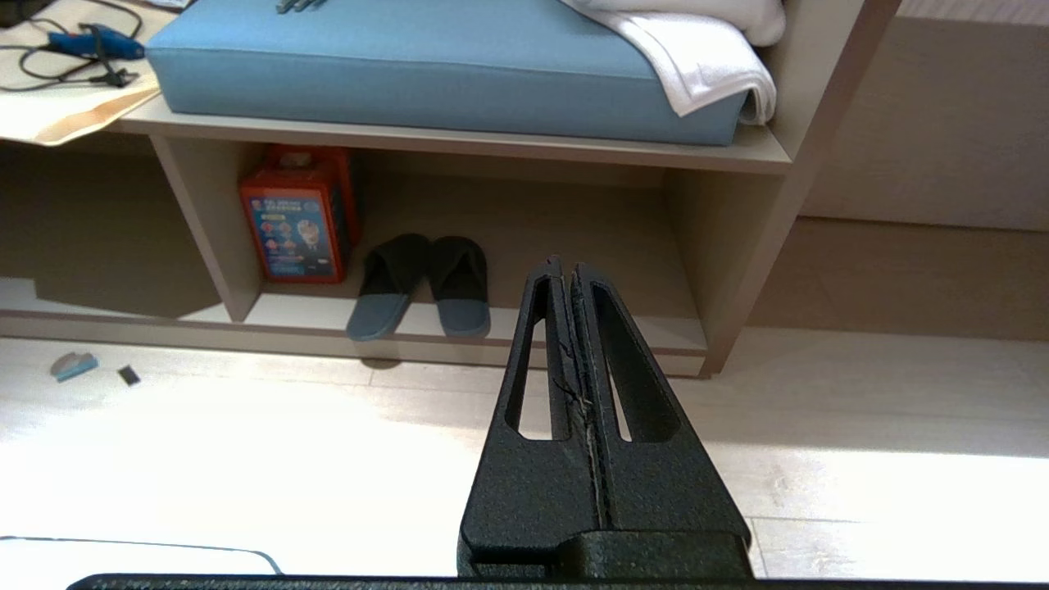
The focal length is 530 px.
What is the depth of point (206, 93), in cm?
63.1
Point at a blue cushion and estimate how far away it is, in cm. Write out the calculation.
Position in the image: (508, 66)
Opposite edges: (148, 43), (654, 73)
Apparent span = sqrt((654 - 148)**2 + (73 - 43)**2) = 507 px
Actual span ~ 58.3 cm
Depth = focal length * actual span / apparent span = 530 * 58.3 / 507 = 60.9 cm
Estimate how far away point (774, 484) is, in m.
0.798
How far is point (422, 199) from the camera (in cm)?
113.5
